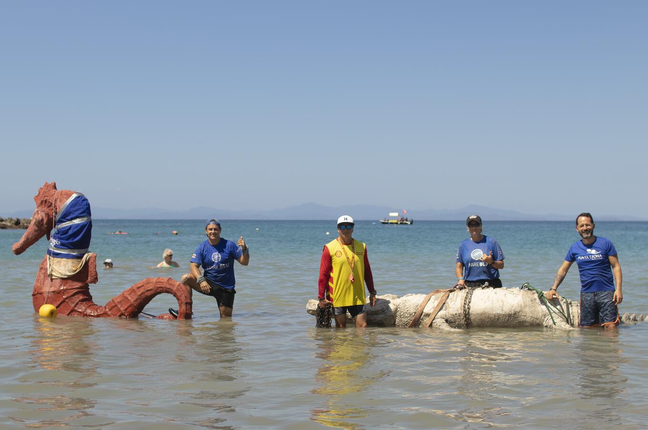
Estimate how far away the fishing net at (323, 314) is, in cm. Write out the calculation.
Endpoints: (327, 303), (325, 328)
Physical size ≈ 36.1 cm
Size in pixels = √((327 − 325)² + (328 − 303)²) = 25 px
Focal length ≈ 610 px
Depth = focal length × physical size / size in pixels = 610 × 36.1 / 25 = 880.8 cm
